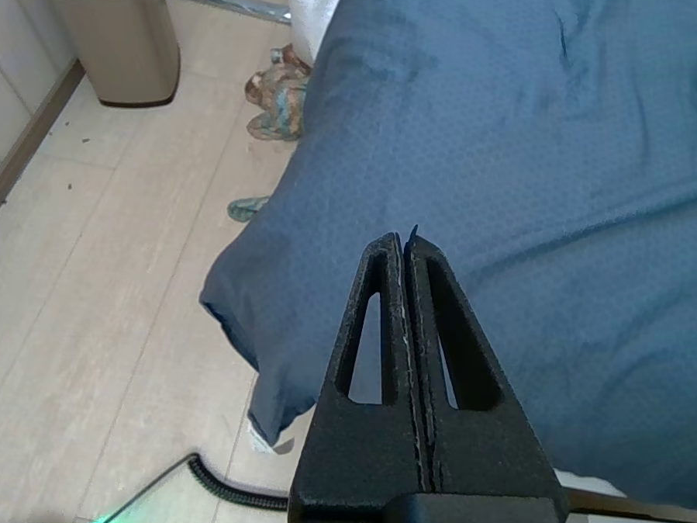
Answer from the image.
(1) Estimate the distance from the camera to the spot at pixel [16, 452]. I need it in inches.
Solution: 34.8 inches
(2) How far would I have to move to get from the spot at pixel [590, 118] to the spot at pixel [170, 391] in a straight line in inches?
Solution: 32.9 inches
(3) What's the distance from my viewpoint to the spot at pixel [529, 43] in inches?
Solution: 16.9 inches
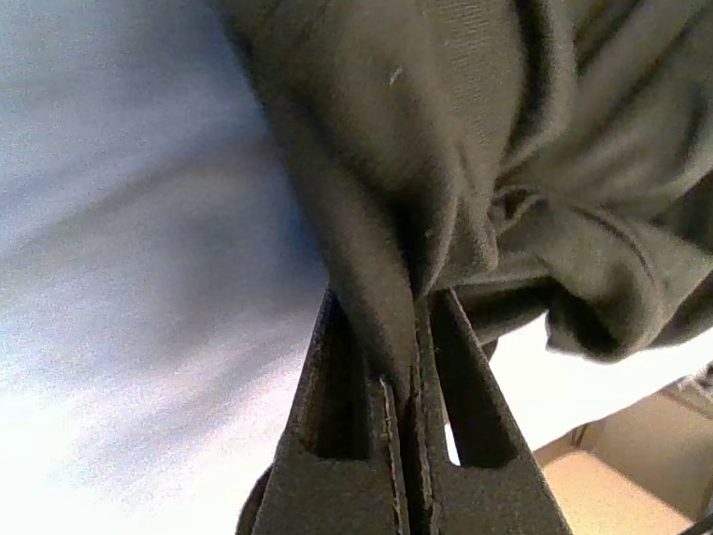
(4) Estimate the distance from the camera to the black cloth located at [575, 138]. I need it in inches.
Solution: 6.8 inches
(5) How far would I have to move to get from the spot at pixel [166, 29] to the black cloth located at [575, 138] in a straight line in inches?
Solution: 4.4 inches
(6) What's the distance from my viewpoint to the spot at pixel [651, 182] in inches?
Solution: 7.4 inches
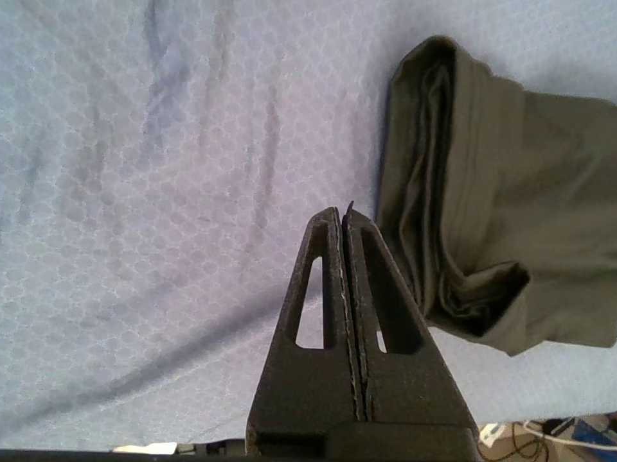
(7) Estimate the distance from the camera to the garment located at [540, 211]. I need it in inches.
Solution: 10.3 inches
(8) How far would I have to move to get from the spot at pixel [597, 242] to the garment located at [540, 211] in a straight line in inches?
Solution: 2.2 inches
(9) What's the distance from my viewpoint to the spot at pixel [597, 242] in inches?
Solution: 11.0 inches
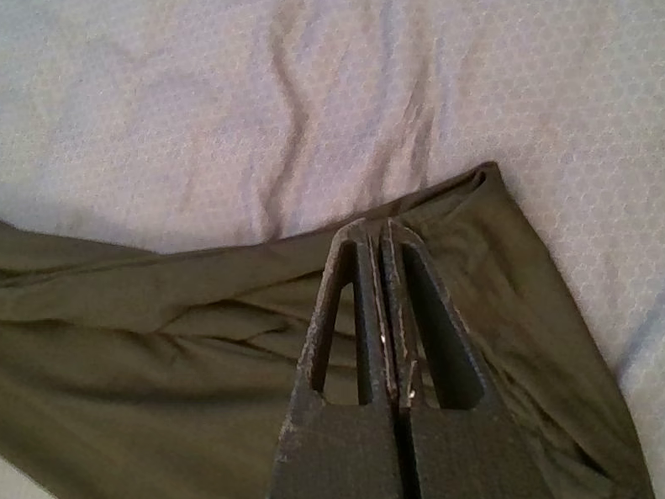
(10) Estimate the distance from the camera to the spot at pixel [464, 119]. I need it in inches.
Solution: 11.7 inches
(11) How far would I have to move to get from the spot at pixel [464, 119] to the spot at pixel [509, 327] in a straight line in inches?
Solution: 4.5 inches
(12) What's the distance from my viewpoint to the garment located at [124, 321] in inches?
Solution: 12.7 inches
